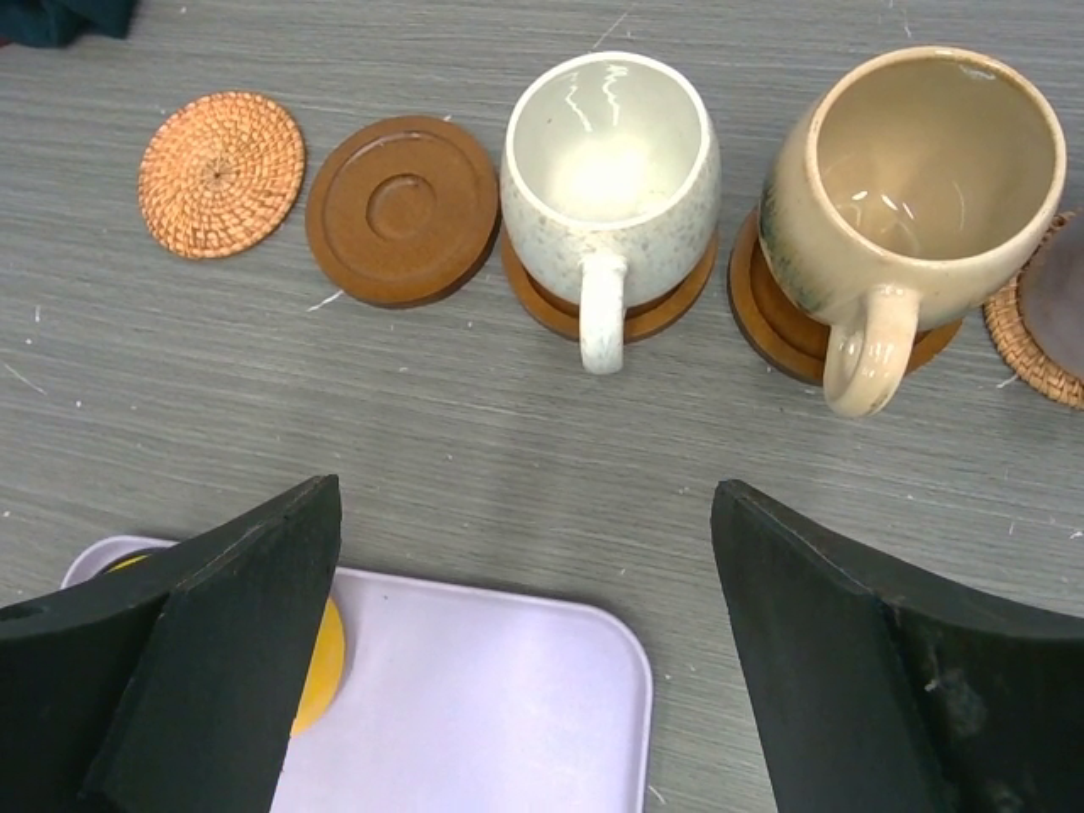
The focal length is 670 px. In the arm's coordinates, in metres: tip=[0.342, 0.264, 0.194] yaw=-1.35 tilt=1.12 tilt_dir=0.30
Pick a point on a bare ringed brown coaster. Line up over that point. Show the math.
Bare ringed brown coaster: at (403, 204)
Spot straight below the gripper: (590, 539)
Gap right in the picture ≈ -0.097 m
Gap up in the picture ≈ 0.180 m
Picture right, in the arm's axes = (cos(yaw), sin(yaw)) = (cos(-1.35), sin(-1.35)) = (0.219, -0.976)
Picture up, in the arm's axes = (-sin(yaw), cos(yaw)) = (0.976, 0.219)
Move = gap right × picture right + gap up × picture up = -0.097 × (0.219, -0.976) + 0.180 × (0.976, 0.219) = (0.154, 0.134) m
Goal = tip + move = (0.342, 0.264) + (0.154, 0.134) = (0.496, 0.398) m
Length of the move = √(0.154² + 0.134²) = 0.204 m
Lined up before moving (within 0.02 m)? 0.204 ≥ 0.02, so no
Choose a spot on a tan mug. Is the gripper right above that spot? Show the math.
Tan mug: at (912, 190)
Spot straight below the gripper: (590, 539)
Gap right in the picture ≈ 0.141 m
Gap up in the picture ≈ 0.138 m
Picture right, in the arm's axes = (cos(yaw), sin(yaw)) = (cos(-1.35), sin(-1.35)) = (0.219, -0.976)
Picture up, in the arm's axes = (-sin(yaw), cos(yaw)) = (0.976, 0.219)
Move = gap right × picture right + gap up × picture up = 0.141 × (0.219, -0.976) + 0.138 × (0.976, 0.219) = (0.166, -0.107) m
Goal = tip + move = (0.342, 0.264) + (0.166, -0.107) = (0.508, 0.157) m
Length of the move = √(0.166² + (-0.107)²) = 0.197 m
Lined up (within 0.02 m)? 0.197 ≥ 0.02, so no
